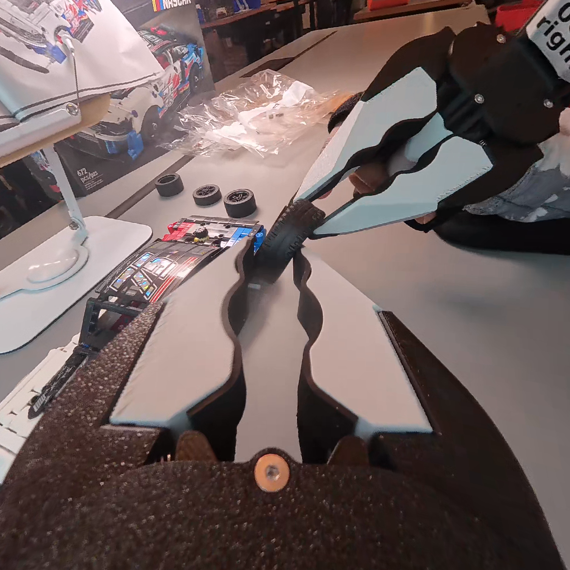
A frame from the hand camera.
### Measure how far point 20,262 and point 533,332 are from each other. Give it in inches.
roughly 23.0 in

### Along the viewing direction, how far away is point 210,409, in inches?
roughly 2.6 in

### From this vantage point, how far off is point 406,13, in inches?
roughly 82.6 in

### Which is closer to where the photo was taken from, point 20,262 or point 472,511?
point 472,511

